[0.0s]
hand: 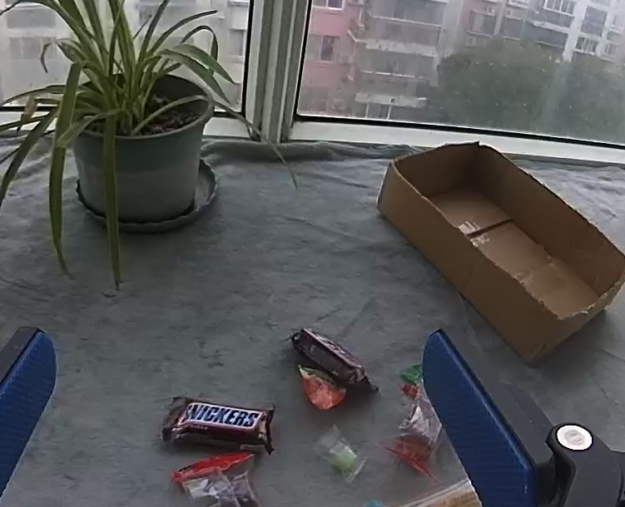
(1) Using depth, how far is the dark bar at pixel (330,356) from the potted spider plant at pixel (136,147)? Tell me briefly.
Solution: I get 0.24 metres.
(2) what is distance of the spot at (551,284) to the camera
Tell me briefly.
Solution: Around 0.51 metres.
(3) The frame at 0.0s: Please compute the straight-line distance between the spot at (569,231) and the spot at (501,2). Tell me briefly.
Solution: Close to 0.32 metres.
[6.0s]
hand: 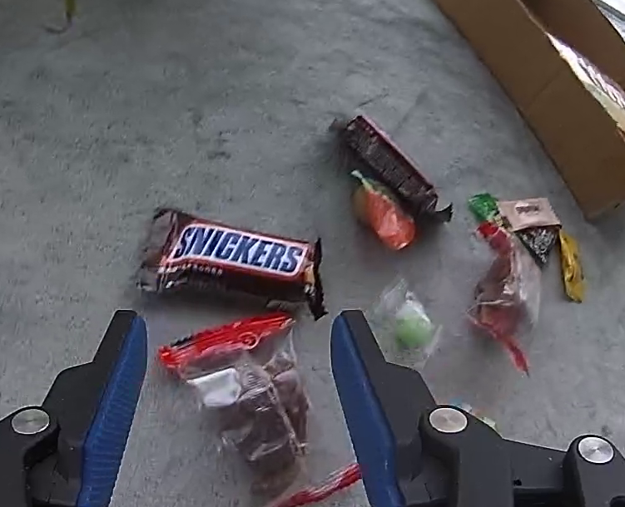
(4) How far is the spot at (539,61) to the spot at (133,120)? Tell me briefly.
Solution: It's about 0.28 metres.
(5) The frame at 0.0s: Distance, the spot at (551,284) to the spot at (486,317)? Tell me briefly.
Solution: Somewhere around 0.11 metres.
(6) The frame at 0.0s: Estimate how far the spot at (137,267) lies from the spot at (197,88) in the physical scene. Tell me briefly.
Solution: They're about 0.19 metres apart.
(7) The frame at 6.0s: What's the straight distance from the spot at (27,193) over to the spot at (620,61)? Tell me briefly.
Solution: Roughly 0.50 metres.
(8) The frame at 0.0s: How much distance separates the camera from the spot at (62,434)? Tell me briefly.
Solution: Estimated at 0.31 metres.
